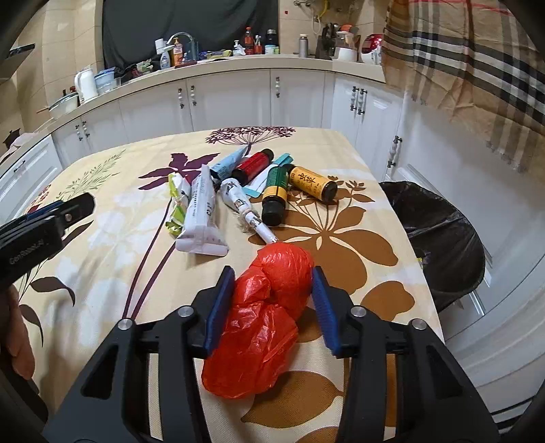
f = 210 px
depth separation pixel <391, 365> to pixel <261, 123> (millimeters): 984
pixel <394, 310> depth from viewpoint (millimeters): 126
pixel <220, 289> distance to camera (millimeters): 95
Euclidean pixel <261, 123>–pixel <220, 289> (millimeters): 1138
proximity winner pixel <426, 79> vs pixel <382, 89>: pixel <426, 79>
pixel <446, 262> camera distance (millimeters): 307
